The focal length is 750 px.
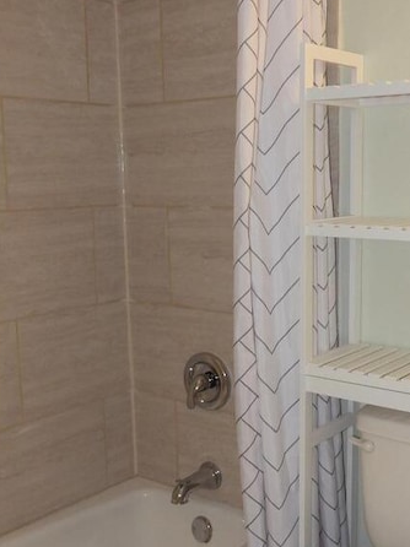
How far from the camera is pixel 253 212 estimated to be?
5.93 ft

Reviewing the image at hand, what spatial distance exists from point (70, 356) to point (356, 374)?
3.23 feet

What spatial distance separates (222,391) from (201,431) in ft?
0.59

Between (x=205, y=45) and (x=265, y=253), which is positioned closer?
(x=265, y=253)

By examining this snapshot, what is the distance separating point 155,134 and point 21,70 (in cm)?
43

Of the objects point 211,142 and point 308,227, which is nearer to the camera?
point 308,227

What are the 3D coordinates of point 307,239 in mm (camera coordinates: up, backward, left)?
(78, -1746, -239)

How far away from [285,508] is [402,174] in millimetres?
887

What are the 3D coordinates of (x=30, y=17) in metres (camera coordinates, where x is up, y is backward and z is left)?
(0.71, -2.16, 0.48)

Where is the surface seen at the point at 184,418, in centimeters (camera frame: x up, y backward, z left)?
(-46, -239, 6)

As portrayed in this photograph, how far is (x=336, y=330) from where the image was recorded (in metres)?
1.97

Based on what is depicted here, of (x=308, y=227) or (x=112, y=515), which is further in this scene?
(x=112, y=515)

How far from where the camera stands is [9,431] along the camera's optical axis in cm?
217

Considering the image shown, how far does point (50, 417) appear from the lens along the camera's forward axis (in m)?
2.28

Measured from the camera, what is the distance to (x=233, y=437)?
227cm

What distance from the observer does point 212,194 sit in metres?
2.22

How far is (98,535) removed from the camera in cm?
233

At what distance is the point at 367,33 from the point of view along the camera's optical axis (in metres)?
1.88

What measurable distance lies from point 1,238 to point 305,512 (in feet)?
3.60

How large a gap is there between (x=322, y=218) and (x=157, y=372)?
862mm

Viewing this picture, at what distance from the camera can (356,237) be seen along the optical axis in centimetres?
165
